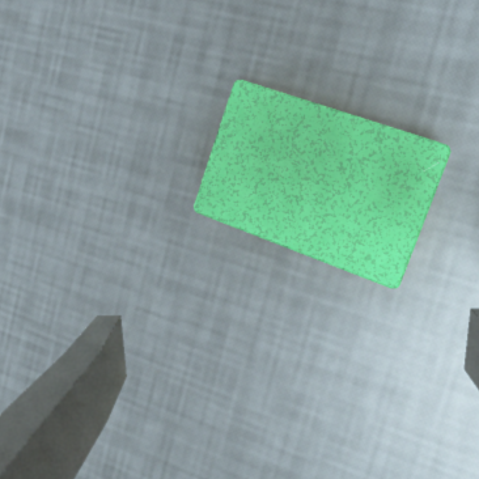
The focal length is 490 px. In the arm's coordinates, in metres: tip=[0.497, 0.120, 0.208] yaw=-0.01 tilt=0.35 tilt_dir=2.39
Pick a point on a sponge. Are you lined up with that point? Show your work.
Sponge: pixel (321, 181)
Going straight down, the gripper lands at: (341, 268)
Offset right in the image ~ -0.007 m
Offset up in the image ~ 0.047 m
Image right, in the arm's axes = (cos(yaw), sin(yaw)) = (cos(-0.01), sin(-0.01)) = (1.000, -0.010)
Image up, in the arm's axes = (-sin(yaw), cos(yaw)) = (0.010, 1.000)
Move = offset right * image right + offset up * image up = -0.007 * (1.000, -0.010) + 0.047 * (0.010, 1.000) = (-0.007, 0.047) m
Target = tip + move = (0.497, 0.120) + (-0.007, 0.047) = (0.490, 0.167) m
Distance to move = sqrt((-0.007)**2 + 0.047**2) = 0.048 m
Lined up (within 0.02 m)? 0.048 >= 0.02, so no
